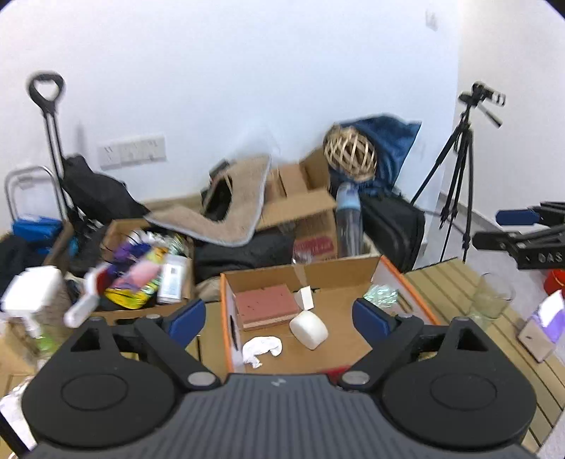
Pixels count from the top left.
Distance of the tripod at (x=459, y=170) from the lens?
89.8 centimetres

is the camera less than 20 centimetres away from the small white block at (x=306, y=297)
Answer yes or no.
no

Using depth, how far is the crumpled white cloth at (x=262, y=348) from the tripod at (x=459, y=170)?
103.9 centimetres

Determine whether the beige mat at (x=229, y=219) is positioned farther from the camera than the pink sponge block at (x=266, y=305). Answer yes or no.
yes

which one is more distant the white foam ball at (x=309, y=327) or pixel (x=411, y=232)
pixel (x=411, y=232)

